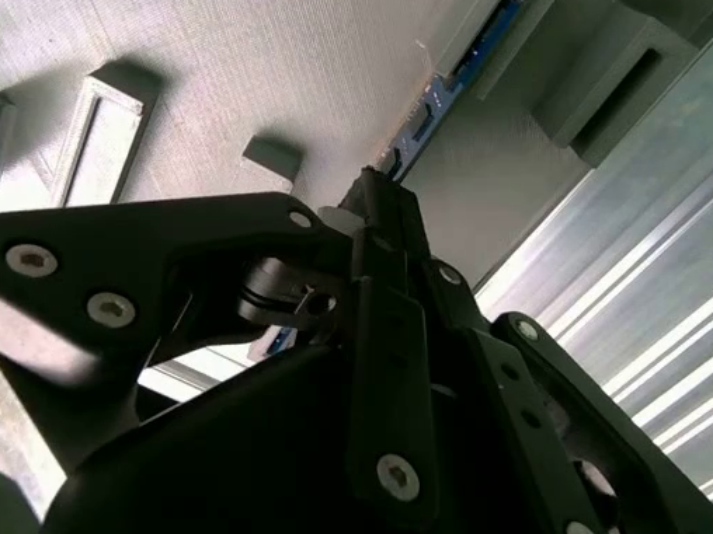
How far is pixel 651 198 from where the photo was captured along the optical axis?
7.12 inches

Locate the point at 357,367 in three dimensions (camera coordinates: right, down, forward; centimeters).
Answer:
(0.0, 1.5, 8.2)

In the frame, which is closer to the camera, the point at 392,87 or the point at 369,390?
the point at 369,390

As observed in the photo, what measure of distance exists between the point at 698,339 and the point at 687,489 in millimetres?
137

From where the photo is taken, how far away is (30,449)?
0.224ft

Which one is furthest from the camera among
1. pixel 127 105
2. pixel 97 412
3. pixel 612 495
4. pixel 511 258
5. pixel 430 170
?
pixel 511 258

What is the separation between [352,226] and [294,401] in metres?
0.060

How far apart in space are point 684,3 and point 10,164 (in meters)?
0.206

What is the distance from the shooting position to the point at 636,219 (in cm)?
18.5

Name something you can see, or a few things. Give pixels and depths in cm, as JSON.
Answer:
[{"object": "bracket", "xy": [527, 20], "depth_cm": 12.4}, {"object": "blue strip", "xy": [448, 84], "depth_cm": 13.7}]

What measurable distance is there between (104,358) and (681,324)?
20.7 cm

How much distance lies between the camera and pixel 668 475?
9.8cm

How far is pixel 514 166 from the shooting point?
171 millimetres

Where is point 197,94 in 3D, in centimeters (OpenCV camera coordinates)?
(-4.7, -5.1, 16.1)

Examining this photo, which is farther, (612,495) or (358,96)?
(358,96)

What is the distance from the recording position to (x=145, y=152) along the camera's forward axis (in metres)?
0.171

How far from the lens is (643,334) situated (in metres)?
0.212

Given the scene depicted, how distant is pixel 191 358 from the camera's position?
0.231 m
